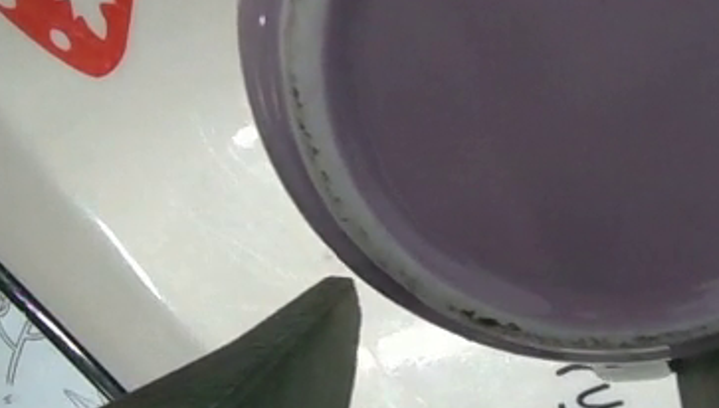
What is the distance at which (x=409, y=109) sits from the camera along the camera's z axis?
94 mm

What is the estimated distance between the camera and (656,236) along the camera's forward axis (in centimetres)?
9.3

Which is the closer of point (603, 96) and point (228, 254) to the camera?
point (603, 96)

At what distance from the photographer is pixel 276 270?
21.6 cm

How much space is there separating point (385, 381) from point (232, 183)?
0.216 ft

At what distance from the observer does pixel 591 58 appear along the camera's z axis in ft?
0.285

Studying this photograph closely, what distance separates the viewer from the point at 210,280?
22.1cm

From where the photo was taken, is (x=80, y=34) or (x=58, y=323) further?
(x=58, y=323)

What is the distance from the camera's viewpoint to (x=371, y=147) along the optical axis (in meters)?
0.096

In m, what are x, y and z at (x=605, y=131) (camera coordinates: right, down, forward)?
(0.027, -0.008, 0.090)

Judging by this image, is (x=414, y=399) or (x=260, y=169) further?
(x=414, y=399)

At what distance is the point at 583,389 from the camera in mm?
215

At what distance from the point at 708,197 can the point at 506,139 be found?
2.4 cm

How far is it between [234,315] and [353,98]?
0.461 ft

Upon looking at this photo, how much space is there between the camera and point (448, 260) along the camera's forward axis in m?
0.099

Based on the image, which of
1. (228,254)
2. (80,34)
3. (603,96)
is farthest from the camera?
(228,254)

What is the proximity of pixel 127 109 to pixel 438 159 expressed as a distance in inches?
4.81

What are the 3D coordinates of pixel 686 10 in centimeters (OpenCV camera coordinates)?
(3.3, -2.0, 8.3)

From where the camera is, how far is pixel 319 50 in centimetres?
9.0

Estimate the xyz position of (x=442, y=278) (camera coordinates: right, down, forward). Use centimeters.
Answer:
(1.0, 0.9, 10.0)

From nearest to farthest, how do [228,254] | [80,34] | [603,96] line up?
[603,96] → [80,34] → [228,254]

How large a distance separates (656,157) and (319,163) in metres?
0.037

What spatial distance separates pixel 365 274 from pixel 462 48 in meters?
0.030
